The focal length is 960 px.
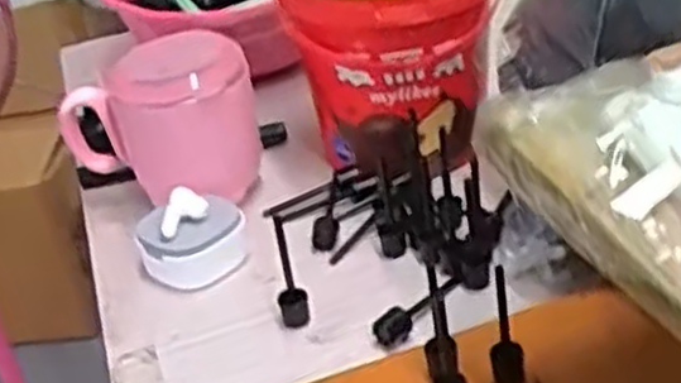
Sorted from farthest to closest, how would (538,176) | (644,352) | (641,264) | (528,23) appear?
(528,23) → (644,352) → (538,176) → (641,264)

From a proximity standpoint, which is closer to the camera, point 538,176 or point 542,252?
point 538,176

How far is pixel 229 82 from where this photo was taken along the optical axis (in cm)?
55.9

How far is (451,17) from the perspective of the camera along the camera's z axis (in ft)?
1.761

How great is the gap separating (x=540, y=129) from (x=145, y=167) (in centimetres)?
32.2

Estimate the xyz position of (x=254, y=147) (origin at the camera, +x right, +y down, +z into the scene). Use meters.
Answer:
(-0.053, -0.028, 0.605)

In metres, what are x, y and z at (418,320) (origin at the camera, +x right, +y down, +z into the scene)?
(0.039, 0.064, 0.478)

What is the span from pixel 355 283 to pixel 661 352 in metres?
0.172

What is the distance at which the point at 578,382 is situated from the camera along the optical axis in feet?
1.376

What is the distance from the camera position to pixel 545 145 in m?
0.347

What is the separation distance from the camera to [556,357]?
0.434 m

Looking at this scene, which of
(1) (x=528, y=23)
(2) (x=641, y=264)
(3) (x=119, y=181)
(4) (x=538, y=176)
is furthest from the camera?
(3) (x=119, y=181)

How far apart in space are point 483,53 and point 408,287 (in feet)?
0.486

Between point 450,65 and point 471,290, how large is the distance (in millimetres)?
133

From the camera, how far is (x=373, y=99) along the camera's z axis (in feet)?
1.832

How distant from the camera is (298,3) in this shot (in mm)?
533

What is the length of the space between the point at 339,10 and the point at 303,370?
0.196 meters

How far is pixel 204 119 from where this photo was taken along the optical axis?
0.553m

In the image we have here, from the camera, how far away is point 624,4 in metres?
0.418

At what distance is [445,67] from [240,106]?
12.3 centimetres

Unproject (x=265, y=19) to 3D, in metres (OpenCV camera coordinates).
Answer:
(-0.052, -0.121, 0.679)

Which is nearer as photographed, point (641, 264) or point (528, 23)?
point (641, 264)

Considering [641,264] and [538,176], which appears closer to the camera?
[641,264]
